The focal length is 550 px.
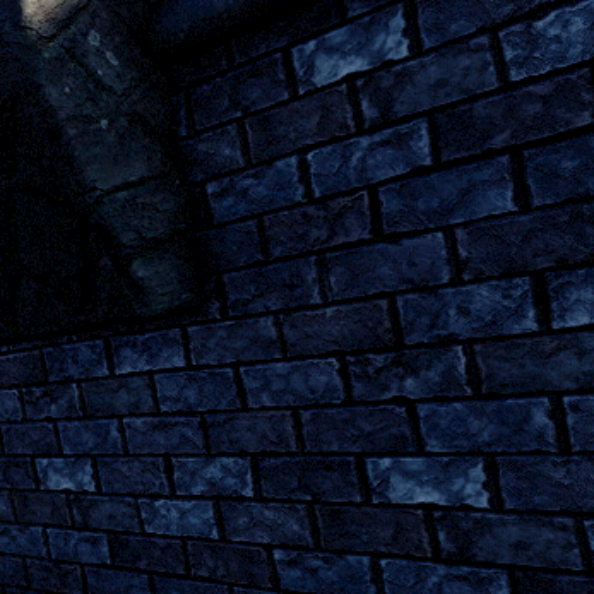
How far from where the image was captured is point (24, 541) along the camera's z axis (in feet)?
8.02

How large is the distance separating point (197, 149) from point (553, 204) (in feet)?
3.54

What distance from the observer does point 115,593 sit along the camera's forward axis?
2.19 meters

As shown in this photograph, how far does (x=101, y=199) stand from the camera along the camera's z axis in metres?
1.49

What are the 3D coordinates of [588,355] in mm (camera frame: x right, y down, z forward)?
(691, 137, 1283)

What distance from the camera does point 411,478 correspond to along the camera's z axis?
1534 mm

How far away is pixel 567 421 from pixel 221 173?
47.4 inches

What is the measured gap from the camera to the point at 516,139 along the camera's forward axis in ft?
4.29

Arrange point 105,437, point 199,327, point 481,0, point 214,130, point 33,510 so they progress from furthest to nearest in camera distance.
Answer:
point 33,510, point 105,437, point 199,327, point 214,130, point 481,0

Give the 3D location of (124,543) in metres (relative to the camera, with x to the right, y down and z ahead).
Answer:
(-0.66, 0.95, 2.14)

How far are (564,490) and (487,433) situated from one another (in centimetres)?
22

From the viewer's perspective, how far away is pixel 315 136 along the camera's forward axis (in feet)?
5.12

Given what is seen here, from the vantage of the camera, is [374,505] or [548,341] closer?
[548,341]

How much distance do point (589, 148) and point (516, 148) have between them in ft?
0.52

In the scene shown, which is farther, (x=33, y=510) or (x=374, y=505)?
(x=33, y=510)

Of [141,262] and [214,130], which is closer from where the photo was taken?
[141,262]

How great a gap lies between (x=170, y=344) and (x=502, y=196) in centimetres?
118

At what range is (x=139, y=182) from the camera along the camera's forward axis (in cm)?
161

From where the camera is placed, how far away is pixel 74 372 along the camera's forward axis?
2.17 m

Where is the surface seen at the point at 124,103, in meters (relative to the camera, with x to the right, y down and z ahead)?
(-0.50, -0.57, 1.60)

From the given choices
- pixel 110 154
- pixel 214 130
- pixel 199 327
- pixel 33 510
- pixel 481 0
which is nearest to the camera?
pixel 481 0

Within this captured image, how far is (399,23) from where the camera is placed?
1.41 metres

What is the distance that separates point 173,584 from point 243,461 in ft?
2.04
